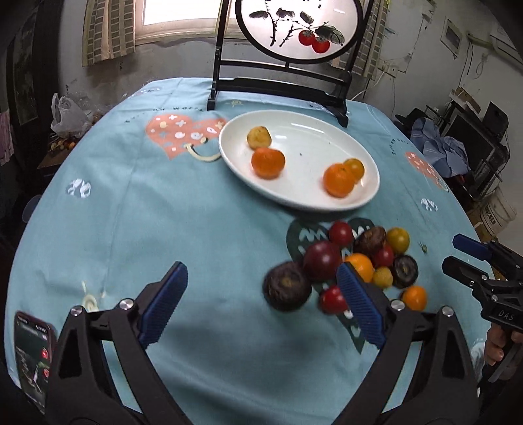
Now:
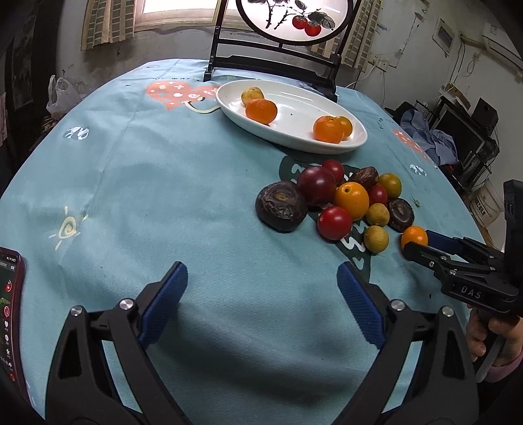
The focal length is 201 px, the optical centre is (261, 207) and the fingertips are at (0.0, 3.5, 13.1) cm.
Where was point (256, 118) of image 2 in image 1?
[263, 172]
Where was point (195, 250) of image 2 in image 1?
[209, 335]
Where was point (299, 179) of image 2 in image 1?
[306, 255]
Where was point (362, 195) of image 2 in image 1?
[367, 268]
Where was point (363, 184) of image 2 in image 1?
[370, 254]
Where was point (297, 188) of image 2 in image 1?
[303, 269]
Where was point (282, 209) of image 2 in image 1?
[287, 296]
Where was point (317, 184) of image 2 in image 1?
[323, 262]
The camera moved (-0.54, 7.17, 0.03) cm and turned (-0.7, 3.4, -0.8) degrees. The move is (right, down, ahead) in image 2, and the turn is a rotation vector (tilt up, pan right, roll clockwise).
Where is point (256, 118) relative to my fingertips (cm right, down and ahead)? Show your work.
Same point in image 1: (263, 172)
Lens distortion: too large to triangulate
Depth by eye ≈ 25.2 cm
Right of the camera ≈ -0.7 cm
Down from the camera ≈ -12.0 cm
Offset = (right, down, depth) - fingertips = (-0.7, -12.0, 25.2) - (0.0, 3.5, 13.1) = (-0.7, -15.5, 12.1) cm
Would the fingertips close on that exact spot? no
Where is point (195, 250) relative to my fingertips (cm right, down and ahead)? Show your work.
Same point in image 1: (209, 335)
Lens distortion: too large to triangulate
Depth by eye ≈ 13.9 cm
Right of the camera ≈ -4.8 cm
Down from the camera ≈ 3.2 cm
Offset = (right, down, depth) - fingertips = (-4.8, 3.2, 13.9) - (0.0, 3.5, 13.1) = (-4.8, -0.3, 0.8) cm
Would the fingertips close on that exact spot? maybe
